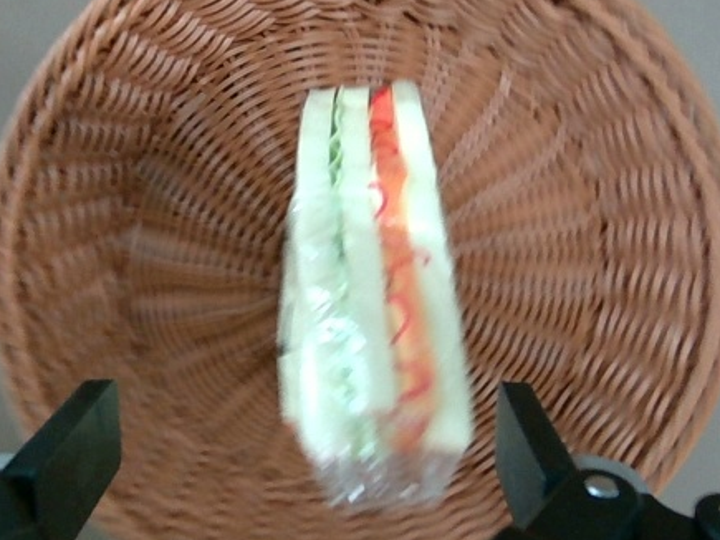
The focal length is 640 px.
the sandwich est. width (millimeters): 58
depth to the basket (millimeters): 277
